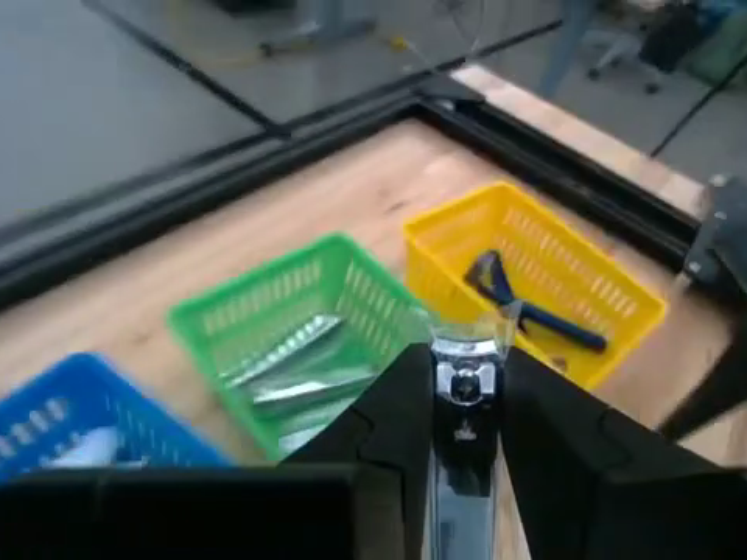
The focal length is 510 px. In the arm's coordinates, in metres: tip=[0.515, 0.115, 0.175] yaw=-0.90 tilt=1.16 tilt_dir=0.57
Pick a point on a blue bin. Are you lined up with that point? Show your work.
Blue bin: pixel (78, 399)
Where the gripper would land if lowered straight down: (466, 372)
Error right in the picture: about -0.133 m
Error up in the picture: about 0.056 m (measured in the arm's xy plane; from this camera angle, the point appears below the landing spot)
Picture right, in the arm's axes = (cos(yaw), sin(yaw)) = (cos(-0.90), sin(-0.90)) = (0.622, -0.783)
Picture up, in the arm's axes = (-sin(yaw), cos(yaw)) = (0.783, 0.622)
Move = error right * picture right + error up * picture up = -0.133 * (0.622, -0.783) + 0.056 * (0.783, 0.622) = (-0.039, 0.139) m
Goal = tip + move = (0.515, 0.115) + (-0.039, 0.139) = (0.476, 0.254) m
Length of the move = sqrt((-0.039)^2 + 0.139^2) = 0.144 m
Lined up (within 0.02 m)? 0.144 >= 0.02, so no
